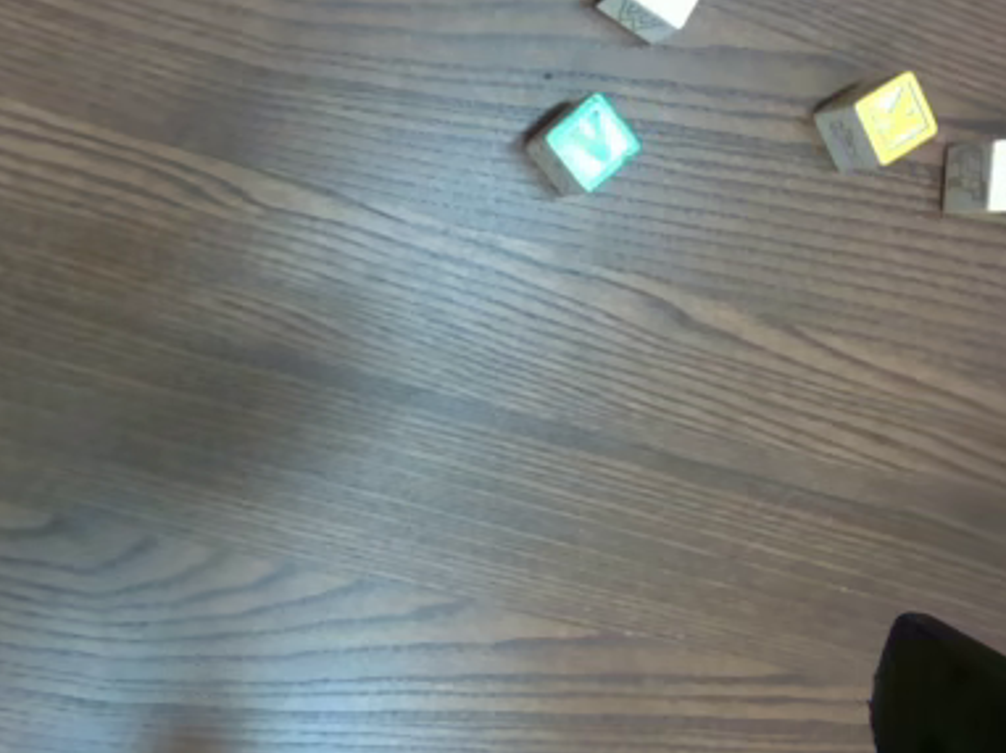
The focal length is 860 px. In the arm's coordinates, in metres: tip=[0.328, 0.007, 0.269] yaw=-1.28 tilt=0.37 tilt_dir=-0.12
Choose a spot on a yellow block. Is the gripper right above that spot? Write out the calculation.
Yellow block: pixel (894, 109)
Where the gripper would land: (311, 360)
Error right in the image: about 0.242 m
Error up in the image: about 0.108 m
Image right, in the arm's axes = (cos(yaw), sin(yaw)) = (cos(-1.28), sin(-1.28)) = (0.287, -0.958)
Image up, in the arm's axes = (-sin(yaw), cos(yaw)) = (0.958, 0.287)
Move = error right * image right + error up * image up = 0.242 * (0.287, -0.958) + 0.108 * (0.958, 0.287) = (0.173, -0.201) m
New position = tip + move = (0.328, 0.007) + (0.173, -0.201) = (0.501, -0.194) m
Distance to move = sqrt(0.173^2 + (-0.201)^2) = 0.265 m
Lined up (within 0.02 m)? 0.265 >= 0.02, so no
